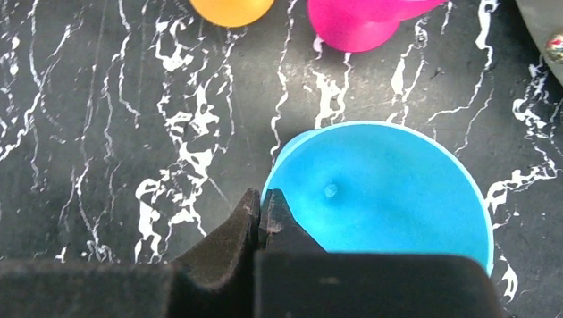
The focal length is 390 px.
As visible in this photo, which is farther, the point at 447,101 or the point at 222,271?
the point at 447,101

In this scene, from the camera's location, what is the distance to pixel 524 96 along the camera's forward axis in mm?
304

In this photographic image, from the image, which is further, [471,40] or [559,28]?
[471,40]

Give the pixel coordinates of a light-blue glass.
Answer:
(396, 193)

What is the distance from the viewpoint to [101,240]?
1.097 feet

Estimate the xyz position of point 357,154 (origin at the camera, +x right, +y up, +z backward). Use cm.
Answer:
(3.5, 0.2, -18.2)

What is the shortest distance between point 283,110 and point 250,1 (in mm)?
90

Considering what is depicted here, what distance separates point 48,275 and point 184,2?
312mm

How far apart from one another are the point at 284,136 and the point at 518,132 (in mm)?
188

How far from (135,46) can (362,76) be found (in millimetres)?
185

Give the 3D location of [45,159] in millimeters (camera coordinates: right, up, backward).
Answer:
(-201, 0, -328)

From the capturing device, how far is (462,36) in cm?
30.1

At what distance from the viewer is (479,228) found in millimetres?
137

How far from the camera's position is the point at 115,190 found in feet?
1.078

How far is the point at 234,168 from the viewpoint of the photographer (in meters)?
0.321

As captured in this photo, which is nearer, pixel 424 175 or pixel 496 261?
pixel 424 175

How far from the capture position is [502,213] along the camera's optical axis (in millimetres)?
316

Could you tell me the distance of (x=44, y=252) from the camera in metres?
0.338
